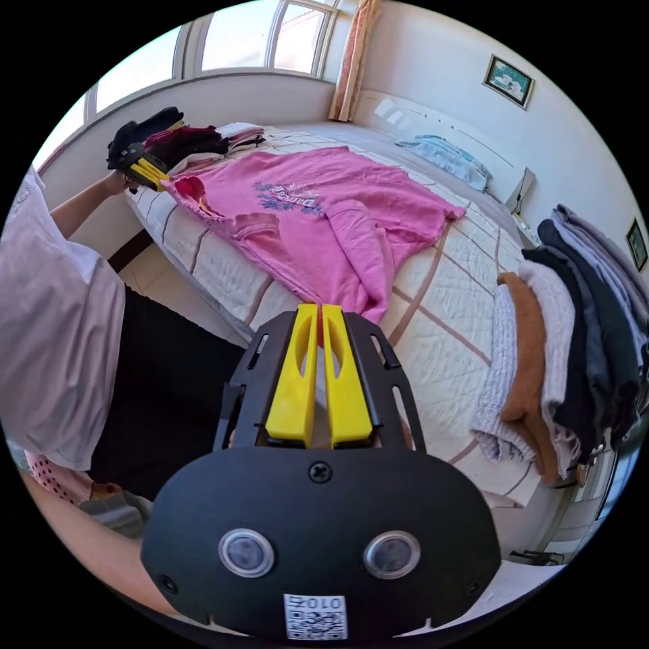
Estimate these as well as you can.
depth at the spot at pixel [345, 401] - 69mm
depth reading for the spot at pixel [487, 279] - 322mm
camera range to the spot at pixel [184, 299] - 797mm
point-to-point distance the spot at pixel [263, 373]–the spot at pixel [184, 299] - 1011mm
